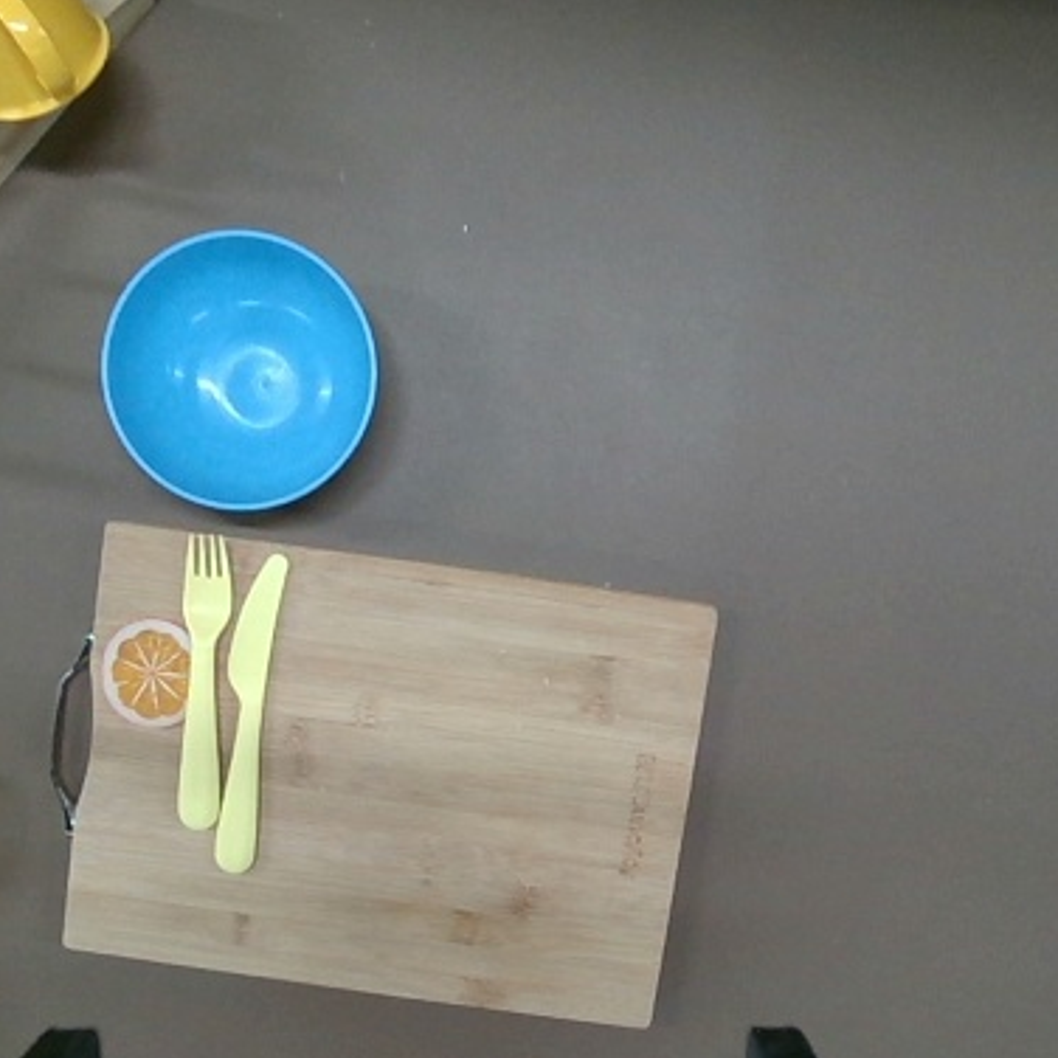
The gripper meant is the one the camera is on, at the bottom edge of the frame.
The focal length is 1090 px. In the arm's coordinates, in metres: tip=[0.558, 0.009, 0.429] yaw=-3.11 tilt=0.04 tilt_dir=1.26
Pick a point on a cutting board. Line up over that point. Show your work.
Cutting board: at (482, 738)
Where the gripper would land: (488, 653)
Error right in the image ≈ -0.004 m
Error up in the image ≈ -0.046 m
Image right, in the arm's axes = (cos(yaw), sin(yaw)) = (cos(-3.11), sin(-3.11)) = (-1.000, -0.032)
Image up, in the arm's axes = (-sin(yaw), cos(yaw)) = (0.032, -1.000)
Move = error right * image right + error up * image up = -0.004 * (-1.000, -0.032) + (-0.046) * (0.032, -1.000) = (0.003, 0.046) m
New position = tip + move = (0.558, 0.009) + (0.003, 0.046) = (0.561, 0.055) m
Length of the move = sqrt(0.003^2 + 0.046^2) = 0.046 m
Lined up before the move (within 0.02 m)? 0.046 >= 0.02, so no
